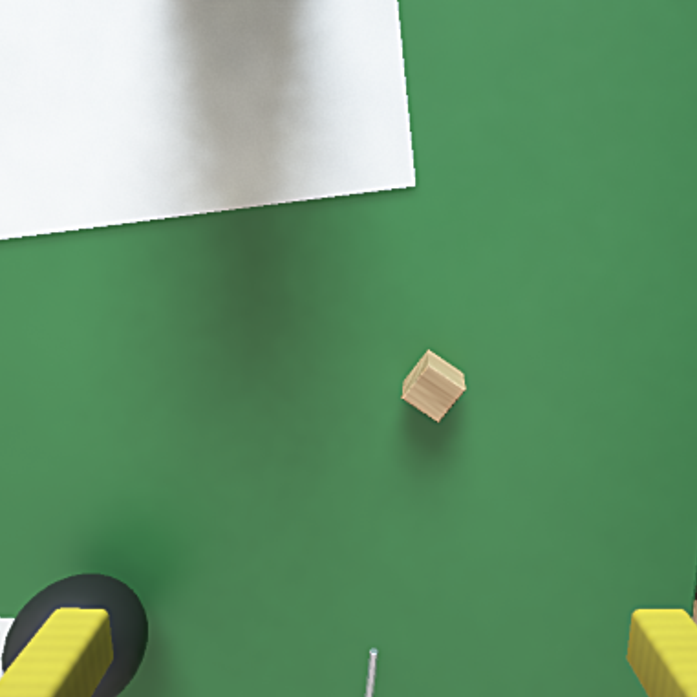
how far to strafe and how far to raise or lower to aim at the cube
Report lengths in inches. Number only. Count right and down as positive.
(0.9, -0.7)
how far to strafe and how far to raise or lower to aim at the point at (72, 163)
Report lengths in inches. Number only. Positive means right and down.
(-4.4, -3.9)
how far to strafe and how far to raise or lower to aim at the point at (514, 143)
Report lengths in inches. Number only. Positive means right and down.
(2.0, -4.1)
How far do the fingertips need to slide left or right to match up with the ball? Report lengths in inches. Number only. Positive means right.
-4.8
